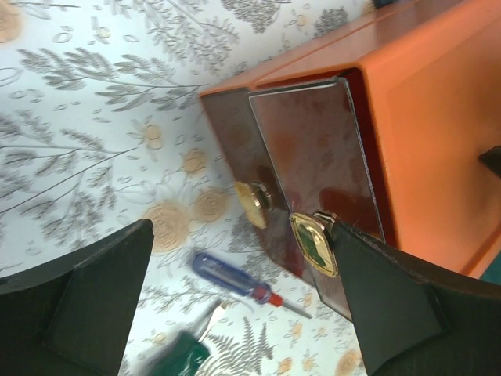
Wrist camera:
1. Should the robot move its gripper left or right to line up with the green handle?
left
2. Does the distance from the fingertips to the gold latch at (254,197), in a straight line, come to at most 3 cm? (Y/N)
N
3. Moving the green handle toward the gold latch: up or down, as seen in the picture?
up
